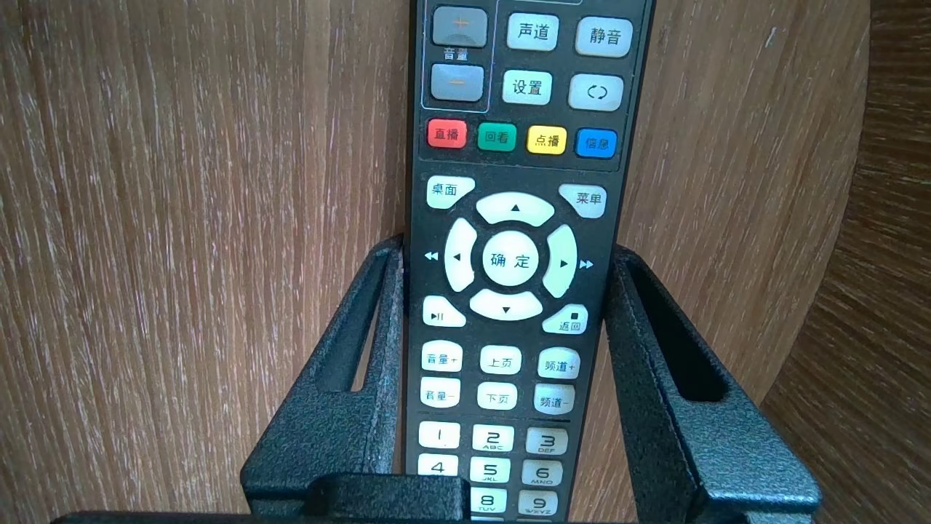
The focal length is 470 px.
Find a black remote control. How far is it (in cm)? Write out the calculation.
Location: (509, 263)
Edge pixels: (406, 256), (608, 261)
Apparent size = √((608 − 406)² + (261 − 256)²) = 202 px
Real size ≈ 4.4 cm
Depth = focal length × real size / apparent size = 470 × 4.4 / 202 = 10.2 cm
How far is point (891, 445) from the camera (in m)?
0.115
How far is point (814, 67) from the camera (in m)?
0.114
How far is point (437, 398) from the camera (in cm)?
11.6
